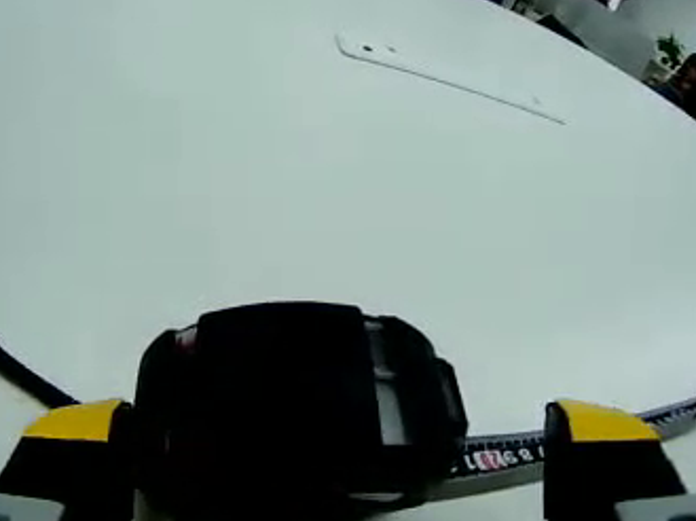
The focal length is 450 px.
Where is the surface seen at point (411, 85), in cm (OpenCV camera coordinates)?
(5.9, -16.2, 39.0)

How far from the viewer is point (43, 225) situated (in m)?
0.169

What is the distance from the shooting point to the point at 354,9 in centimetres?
49.3

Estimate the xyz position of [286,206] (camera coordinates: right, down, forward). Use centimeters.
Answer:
(-3.2, -2.8, 23.2)

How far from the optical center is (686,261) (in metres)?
0.379

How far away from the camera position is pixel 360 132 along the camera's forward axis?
0.996 ft

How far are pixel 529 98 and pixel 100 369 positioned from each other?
0.531 metres

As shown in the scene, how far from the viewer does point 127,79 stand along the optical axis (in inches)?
10.00

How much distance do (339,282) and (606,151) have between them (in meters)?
0.454

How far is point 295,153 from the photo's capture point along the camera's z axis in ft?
0.863

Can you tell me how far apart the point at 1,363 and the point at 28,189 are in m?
0.092

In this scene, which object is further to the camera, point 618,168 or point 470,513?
point 618,168

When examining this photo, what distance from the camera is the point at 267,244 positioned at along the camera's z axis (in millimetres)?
211

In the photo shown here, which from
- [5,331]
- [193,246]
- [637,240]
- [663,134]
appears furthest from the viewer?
[663,134]

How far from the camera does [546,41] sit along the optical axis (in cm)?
83.6

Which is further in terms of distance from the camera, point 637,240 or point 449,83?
point 449,83

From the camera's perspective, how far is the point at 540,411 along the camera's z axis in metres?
0.199

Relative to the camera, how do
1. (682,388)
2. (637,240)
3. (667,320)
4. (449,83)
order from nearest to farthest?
(682,388) < (667,320) < (637,240) < (449,83)

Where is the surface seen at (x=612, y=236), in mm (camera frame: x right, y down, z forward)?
(231, -16, 342)

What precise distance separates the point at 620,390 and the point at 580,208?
0.183 m

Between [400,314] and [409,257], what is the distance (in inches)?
1.56

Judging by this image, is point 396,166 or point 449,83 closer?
point 396,166

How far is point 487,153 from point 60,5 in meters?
0.407
